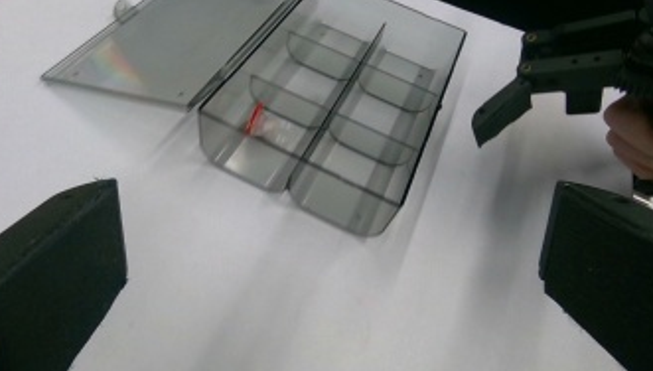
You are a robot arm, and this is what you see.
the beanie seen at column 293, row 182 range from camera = no beanie in view
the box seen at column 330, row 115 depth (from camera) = 28.1 cm
